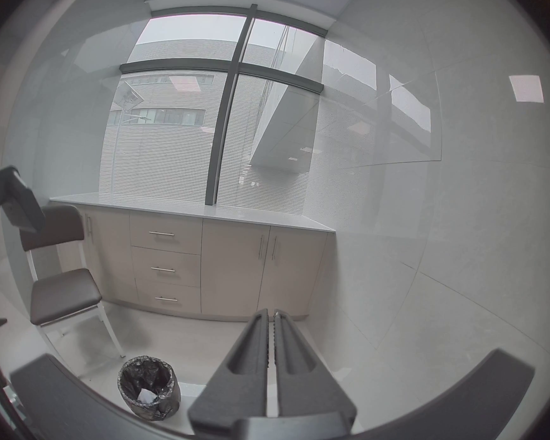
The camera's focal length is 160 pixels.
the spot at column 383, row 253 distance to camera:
631 mm
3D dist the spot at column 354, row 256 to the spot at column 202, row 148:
1335 mm
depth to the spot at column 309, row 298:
1096 mm
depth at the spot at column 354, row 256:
812 mm
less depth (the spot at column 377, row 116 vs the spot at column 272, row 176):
The spot at column 377, row 116
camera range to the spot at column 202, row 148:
1200 mm
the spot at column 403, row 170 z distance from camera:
560 mm
